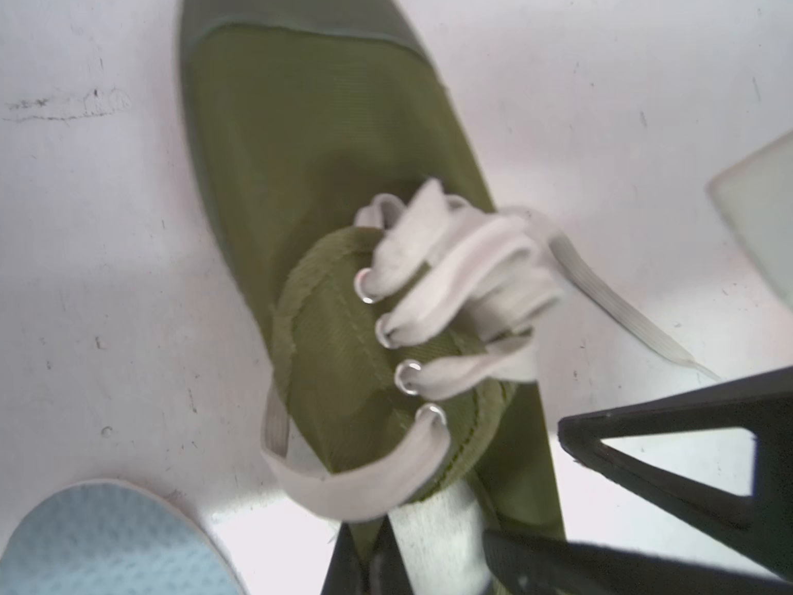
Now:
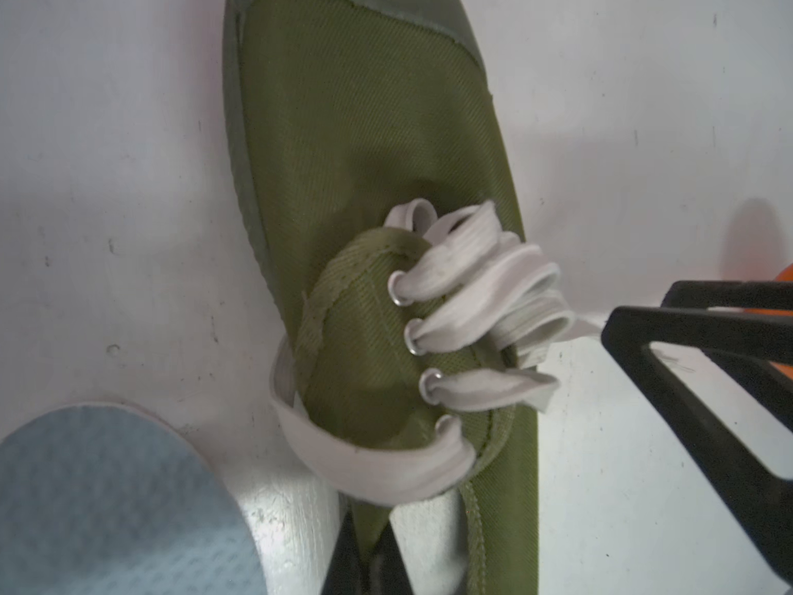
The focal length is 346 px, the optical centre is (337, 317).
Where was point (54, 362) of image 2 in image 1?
[58, 447]
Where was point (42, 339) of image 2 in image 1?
[48, 429]
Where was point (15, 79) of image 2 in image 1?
[16, 221]
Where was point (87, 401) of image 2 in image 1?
[87, 478]
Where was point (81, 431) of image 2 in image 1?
[82, 505]
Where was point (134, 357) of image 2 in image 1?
[124, 435]
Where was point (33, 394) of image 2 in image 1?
[44, 476]
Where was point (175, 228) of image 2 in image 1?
[150, 316]
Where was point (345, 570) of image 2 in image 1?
on the gripper
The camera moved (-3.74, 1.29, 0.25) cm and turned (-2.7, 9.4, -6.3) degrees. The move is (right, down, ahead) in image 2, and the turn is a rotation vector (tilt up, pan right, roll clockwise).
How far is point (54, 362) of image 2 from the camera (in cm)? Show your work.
In image 1: (58, 447)
Lens distortion: small, but non-square pixels can throw off triangulation
Depth by eye ≈ 10.5 cm
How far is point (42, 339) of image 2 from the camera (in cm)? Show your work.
In image 1: (48, 429)
Lens distortion: small
Corrected for the turn = (48, 429) rotated by (2.7, -9.4, 6.3) degrees = (-72, 388)
Parallax in x = -72 - 42 = -114 px
Pixels from centre = -72 - 337 = -409 px
Depth = (focal length * move right - pixels from centre * move ahead) / parallax = (346 * (-3.74) - (-409) * 0.25) / (-114) = (-1294.04 - (-102.25)) / (-114) = -1191.79 / (-114) = 10.5 cm
